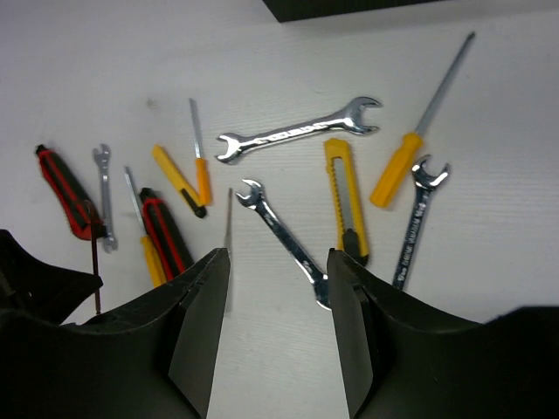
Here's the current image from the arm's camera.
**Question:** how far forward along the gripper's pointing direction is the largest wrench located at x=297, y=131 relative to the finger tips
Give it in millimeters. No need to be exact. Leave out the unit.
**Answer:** 196

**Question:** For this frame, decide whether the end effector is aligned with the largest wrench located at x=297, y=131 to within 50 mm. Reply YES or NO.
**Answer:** NO

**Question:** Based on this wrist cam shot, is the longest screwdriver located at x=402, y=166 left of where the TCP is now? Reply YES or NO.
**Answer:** NO

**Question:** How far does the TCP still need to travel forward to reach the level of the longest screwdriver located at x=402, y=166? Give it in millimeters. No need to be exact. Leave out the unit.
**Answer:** 137

